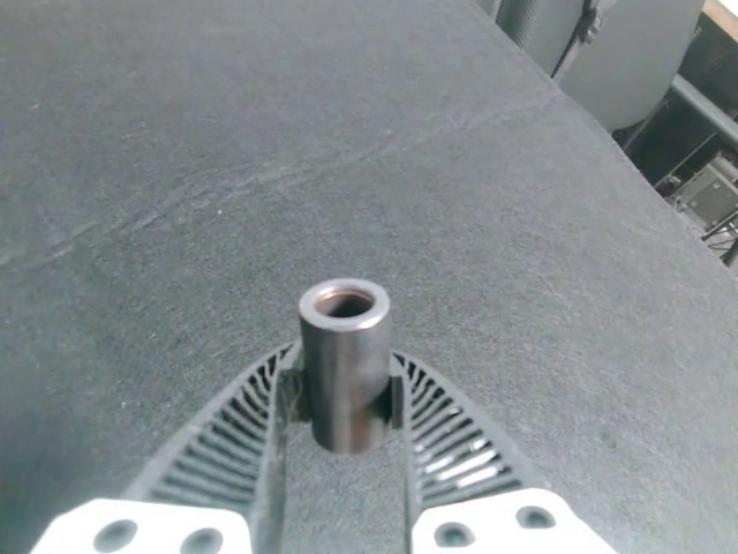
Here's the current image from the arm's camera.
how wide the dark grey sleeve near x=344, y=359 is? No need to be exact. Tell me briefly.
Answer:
I'd estimate 20 mm.
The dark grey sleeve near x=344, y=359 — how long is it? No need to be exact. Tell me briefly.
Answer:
Somewhere around 44 mm.
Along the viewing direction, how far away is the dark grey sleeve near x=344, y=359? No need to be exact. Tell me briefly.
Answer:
It's roughly 116 mm from the lens.
